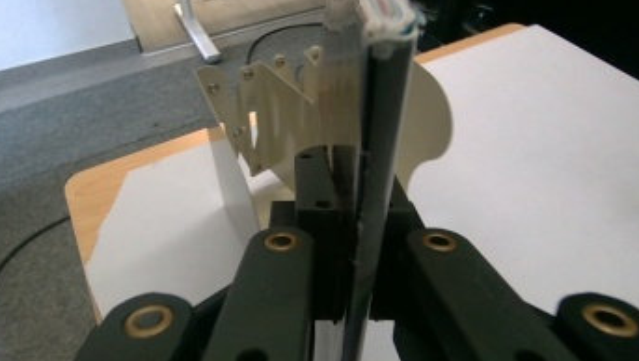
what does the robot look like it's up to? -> it seems to be moving a thin flat item near a cream-coloured holder on the table, maybe to put it in or take it out.
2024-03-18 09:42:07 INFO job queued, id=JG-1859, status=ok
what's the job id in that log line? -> JG-1859
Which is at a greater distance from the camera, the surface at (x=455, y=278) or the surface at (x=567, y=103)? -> The surface at (x=567, y=103)
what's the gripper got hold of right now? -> it's gripping a thin, flat, upright item with a dark side and a shiny edge.
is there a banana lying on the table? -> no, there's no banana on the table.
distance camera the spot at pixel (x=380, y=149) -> 2.4 in
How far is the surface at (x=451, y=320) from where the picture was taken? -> 2.3 in
